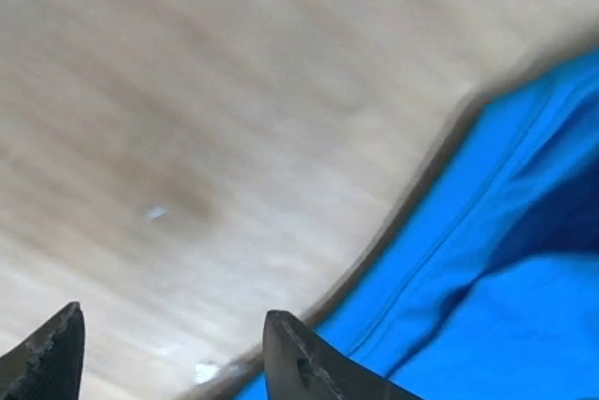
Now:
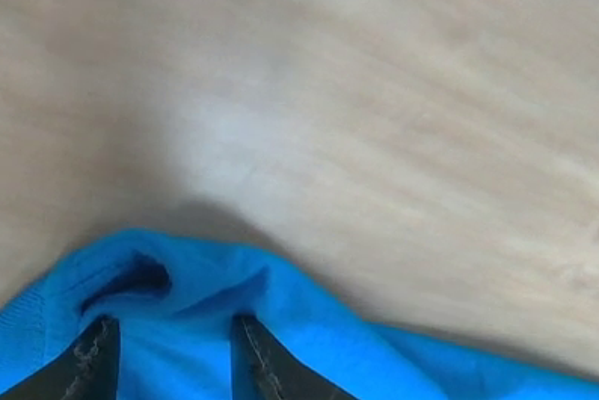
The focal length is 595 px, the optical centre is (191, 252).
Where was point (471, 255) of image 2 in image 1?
out of view
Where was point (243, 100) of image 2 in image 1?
out of view
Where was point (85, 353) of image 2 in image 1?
on the gripper
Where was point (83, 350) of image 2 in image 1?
on the gripper
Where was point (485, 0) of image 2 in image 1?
out of view
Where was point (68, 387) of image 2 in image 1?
on the gripper
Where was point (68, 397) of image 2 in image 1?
on the gripper
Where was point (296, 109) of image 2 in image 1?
out of view
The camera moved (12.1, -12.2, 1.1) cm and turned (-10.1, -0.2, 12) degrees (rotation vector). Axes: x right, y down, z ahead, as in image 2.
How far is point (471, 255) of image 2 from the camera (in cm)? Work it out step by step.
Match in image 1: out of view, so can't triangulate
Estimated depth ~ 17.3 cm
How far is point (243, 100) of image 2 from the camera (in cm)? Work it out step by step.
Match in image 1: out of view, so can't triangulate
Estimated depth ~ 13.2 cm
